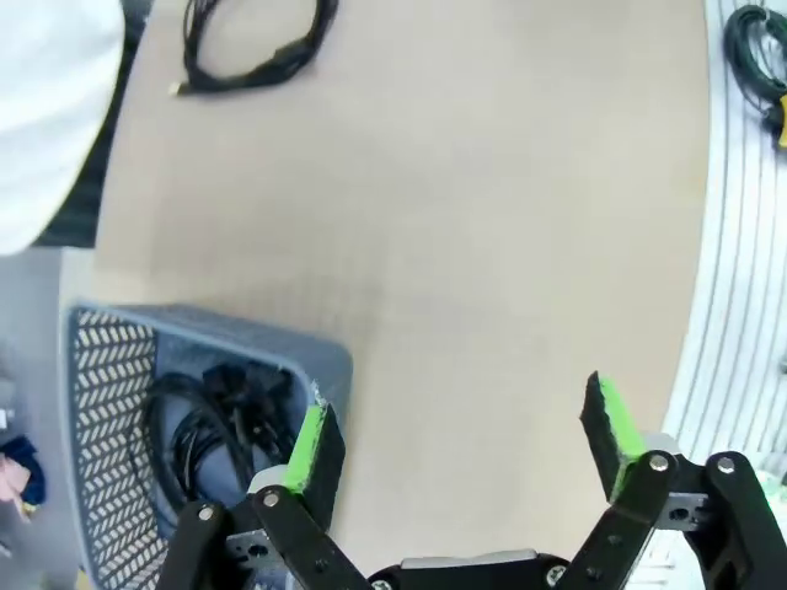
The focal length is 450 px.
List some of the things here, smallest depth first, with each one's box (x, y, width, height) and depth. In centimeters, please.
1. gray plastic basket: [63, 304, 289, 286], 34.2 cm
2. black coiled cable: [141, 365, 154, 150], 34.3 cm
3. black coiled cable: [177, 0, 161, 95], 35.1 cm

